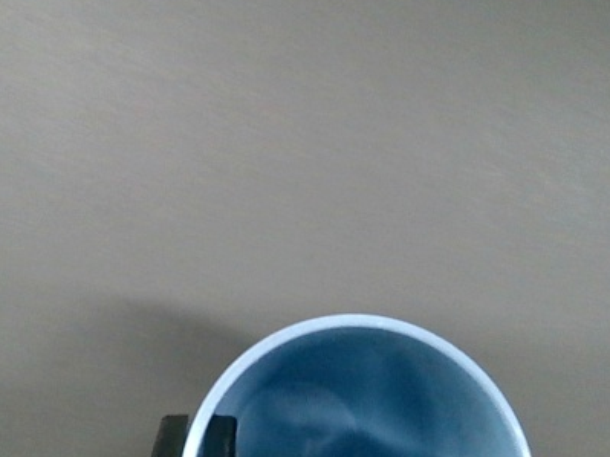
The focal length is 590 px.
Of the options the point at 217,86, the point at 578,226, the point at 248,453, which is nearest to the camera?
the point at 248,453

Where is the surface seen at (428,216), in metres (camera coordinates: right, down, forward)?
(0.049, -0.005, 0.243)

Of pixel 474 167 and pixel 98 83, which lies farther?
pixel 474 167

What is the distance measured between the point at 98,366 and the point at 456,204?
0.157 meters

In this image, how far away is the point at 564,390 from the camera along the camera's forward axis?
0.835ft

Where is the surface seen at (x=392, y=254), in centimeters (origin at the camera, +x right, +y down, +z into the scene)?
(3.4, 1.1, 24.2)

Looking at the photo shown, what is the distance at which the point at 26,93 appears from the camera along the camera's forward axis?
0.219 metres

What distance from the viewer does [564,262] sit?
0.252 metres

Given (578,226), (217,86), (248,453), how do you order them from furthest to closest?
(578,226) > (217,86) > (248,453)

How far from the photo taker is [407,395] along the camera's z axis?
0.176 m

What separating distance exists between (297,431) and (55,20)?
178mm

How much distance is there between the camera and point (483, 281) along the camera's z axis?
247 mm

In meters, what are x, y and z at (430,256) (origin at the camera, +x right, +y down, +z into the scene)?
(0.049, 0.011, 0.244)

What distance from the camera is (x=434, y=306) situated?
0.245 m

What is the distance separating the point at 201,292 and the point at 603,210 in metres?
0.165

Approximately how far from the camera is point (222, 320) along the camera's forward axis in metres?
0.233

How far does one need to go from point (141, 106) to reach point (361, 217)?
96 millimetres

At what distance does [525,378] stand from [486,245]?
58mm

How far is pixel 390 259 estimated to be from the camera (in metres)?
0.242

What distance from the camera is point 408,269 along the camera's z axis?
0.243 metres

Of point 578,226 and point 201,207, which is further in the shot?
point 578,226

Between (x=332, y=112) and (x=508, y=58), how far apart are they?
0.073 metres
